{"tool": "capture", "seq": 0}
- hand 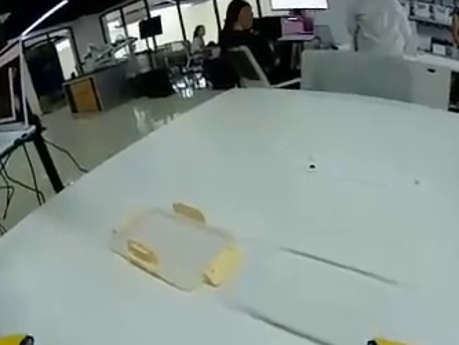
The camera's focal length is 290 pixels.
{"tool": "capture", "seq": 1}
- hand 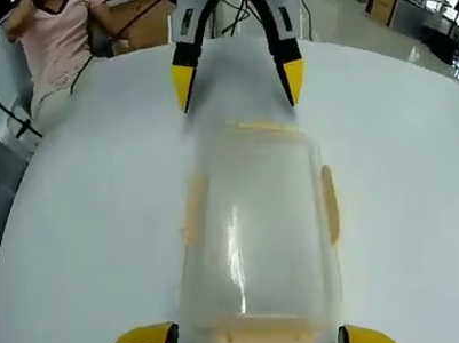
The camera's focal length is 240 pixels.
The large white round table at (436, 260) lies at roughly 5.7 inches from the camera.
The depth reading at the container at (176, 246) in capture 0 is 15.5 inches.
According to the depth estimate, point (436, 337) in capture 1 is 4.1 inches from the camera.
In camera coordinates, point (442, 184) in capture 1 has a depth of 7.7 inches.
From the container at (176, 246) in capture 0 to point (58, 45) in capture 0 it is 242.4 inches.
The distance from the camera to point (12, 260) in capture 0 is 15.5 inches.
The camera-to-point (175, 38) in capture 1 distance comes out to 7.7 inches.
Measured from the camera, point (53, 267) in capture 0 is 14.8 inches away.
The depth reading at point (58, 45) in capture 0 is 188.2 inches.
